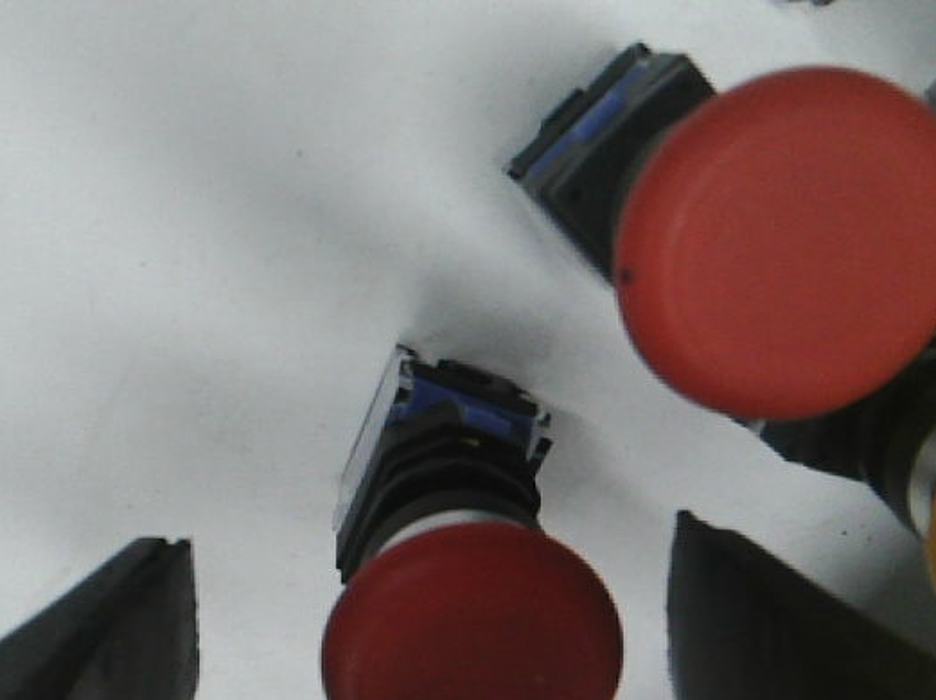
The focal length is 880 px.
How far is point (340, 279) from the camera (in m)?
0.168
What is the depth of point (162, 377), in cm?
17.2
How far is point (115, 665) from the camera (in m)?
0.090
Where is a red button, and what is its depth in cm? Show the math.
Location: (471, 650)
Edges: (322, 656), (620, 656)
Size in the image = 620 - 322 = 298 px
Real size ≈ 3.7 cm
Distance = focal length × real size / size in the image = 880 × 3.7 / 298 = 10.9 cm
